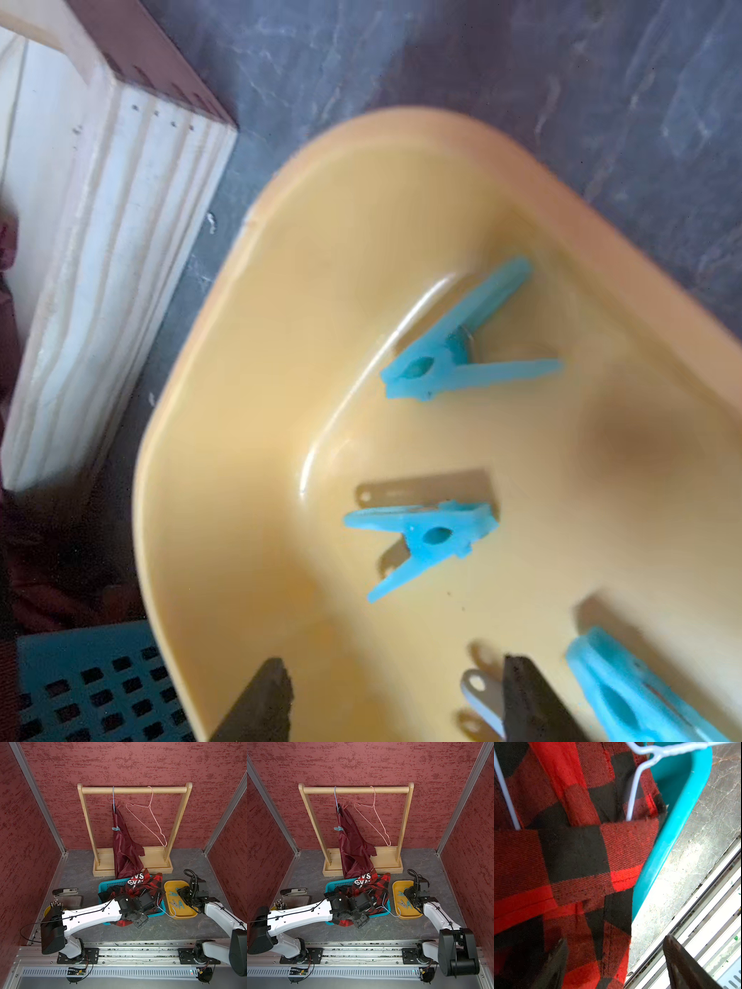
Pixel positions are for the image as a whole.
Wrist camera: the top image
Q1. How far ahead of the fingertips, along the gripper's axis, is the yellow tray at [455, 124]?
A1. Estimated 28 mm.

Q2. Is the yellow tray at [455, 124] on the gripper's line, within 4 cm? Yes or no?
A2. no

